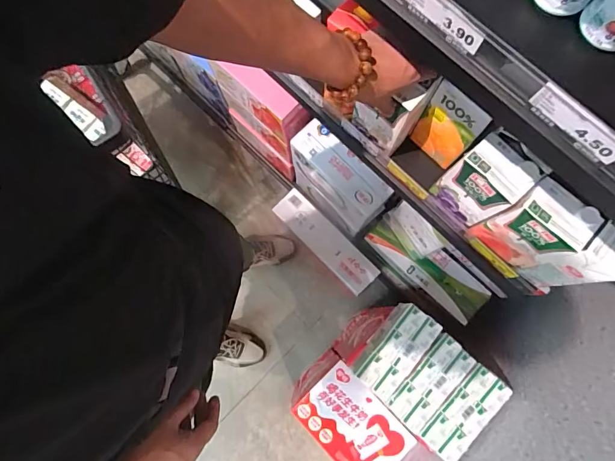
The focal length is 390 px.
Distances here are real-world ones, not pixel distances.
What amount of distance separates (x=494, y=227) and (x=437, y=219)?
0.123 meters

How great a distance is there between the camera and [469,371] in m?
0.783

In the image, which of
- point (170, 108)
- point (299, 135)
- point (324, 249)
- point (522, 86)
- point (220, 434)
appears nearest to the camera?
point (522, 86)

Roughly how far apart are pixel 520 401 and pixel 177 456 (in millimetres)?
634

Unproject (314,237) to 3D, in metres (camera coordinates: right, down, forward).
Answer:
(0.020, 0.020, 1.144)

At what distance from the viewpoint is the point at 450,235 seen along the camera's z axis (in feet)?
2.347

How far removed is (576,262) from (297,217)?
0.748 m

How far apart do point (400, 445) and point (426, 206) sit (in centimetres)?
61.0

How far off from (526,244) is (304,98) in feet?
1.534

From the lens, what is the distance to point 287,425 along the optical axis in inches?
50.07

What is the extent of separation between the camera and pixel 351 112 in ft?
2.274

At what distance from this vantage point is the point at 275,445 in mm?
1259

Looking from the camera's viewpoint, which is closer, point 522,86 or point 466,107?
point 522,86

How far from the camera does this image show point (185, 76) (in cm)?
126.5

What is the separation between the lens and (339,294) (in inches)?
51.21

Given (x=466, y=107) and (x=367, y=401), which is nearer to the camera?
(x=466, y=107)

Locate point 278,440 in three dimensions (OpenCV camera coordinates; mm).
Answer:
(-95, 680, 1262)

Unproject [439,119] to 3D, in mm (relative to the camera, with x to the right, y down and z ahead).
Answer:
(208, -175, 614)

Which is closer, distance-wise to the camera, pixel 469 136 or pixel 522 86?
pixel 522 86

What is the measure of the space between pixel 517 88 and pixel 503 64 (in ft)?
0.089

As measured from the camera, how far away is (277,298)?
1331mm

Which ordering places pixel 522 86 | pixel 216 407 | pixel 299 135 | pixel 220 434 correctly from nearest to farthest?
pixel 522 86, pixel 216 407, pixel 299 135, pixel 220 434

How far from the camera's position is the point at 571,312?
2.784ft
